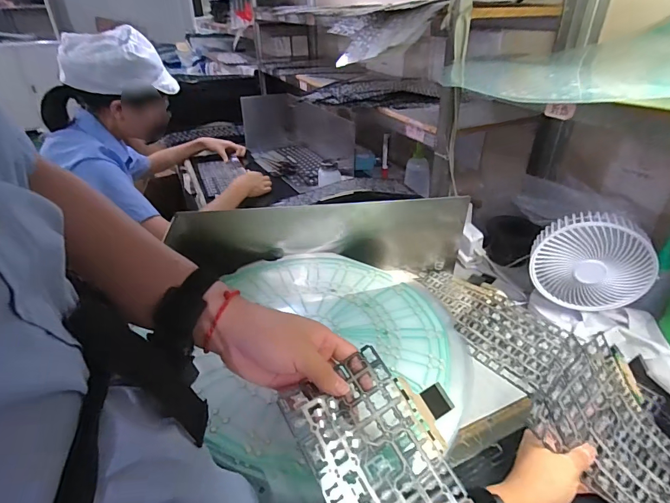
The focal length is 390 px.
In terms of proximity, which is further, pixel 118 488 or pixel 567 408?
pixel 567 408

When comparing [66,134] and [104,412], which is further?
[66,134]

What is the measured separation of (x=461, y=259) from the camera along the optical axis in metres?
0.732

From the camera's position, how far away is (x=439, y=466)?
1.099ft

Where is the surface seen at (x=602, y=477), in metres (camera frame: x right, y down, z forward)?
(0.283, 0.238, 0.409)

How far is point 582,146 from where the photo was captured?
0.698 meters

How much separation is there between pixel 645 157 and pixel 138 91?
0.977m

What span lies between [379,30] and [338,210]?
1.061 feet

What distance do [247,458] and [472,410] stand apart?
0.969 ft

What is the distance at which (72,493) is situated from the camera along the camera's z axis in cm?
17.4

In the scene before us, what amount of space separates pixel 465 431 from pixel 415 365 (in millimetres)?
114

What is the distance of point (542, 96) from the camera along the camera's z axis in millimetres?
379

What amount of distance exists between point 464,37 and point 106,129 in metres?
0.789

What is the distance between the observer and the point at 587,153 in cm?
69.4

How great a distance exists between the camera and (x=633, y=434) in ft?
1.416

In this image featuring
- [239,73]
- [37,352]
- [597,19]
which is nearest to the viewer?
[37,352]

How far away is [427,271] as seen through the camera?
0.719 meters

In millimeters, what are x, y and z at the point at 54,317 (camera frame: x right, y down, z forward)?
(-152, 36, 210)

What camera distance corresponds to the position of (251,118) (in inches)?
52.86

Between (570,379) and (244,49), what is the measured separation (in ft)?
7.660

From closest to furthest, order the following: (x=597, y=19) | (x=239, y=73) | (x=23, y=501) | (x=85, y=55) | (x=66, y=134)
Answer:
(x=23, y=501) → (x=597, y=19) → (x=85, y=55) → (x=66, y=134) → (x=239, y=73)

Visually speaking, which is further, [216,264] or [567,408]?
[216,264]

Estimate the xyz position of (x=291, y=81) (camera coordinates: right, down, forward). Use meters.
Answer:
(-0.141, -0.550, 1.251)
